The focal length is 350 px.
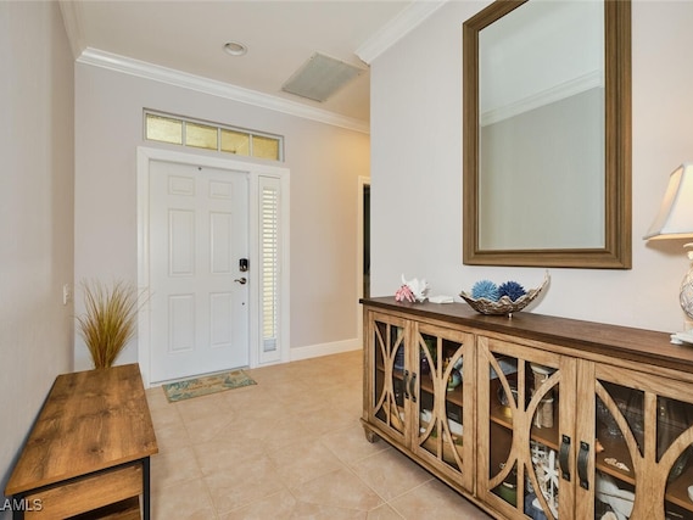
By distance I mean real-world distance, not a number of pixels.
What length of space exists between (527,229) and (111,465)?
1963mm

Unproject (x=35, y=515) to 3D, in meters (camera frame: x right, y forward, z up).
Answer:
(-0.94, 1.08, -0.77)

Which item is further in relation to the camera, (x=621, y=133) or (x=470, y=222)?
(x=470, y=222)

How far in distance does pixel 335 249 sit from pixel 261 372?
155 centimetres

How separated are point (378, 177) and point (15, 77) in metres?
2.07

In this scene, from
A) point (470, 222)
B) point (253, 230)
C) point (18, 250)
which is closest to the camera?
point (18, 250)

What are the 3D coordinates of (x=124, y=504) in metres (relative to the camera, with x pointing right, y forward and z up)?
(-0.85, 1.37, -0.94)

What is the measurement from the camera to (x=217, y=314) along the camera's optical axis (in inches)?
136

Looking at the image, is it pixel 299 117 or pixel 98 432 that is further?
pixel 299 117

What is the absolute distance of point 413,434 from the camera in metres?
1.84

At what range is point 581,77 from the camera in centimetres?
155

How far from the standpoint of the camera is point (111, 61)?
9.50 ft

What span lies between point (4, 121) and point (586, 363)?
2.03 m

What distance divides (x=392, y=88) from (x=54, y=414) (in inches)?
106

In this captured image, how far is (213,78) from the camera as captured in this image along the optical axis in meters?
3.26

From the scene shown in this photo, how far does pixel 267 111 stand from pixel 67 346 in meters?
2.67

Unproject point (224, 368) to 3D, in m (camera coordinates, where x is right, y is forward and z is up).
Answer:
(-1.20, 3.50, -1.07)

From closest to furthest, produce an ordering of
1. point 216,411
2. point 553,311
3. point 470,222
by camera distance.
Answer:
point 553,311 → point 470,222 → point 216,411

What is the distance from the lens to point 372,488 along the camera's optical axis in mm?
1760

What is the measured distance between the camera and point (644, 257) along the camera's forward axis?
1342 mm

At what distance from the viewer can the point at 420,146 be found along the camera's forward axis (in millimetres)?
2357

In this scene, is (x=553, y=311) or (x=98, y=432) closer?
(x=98, y=432)

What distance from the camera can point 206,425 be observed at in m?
2.42
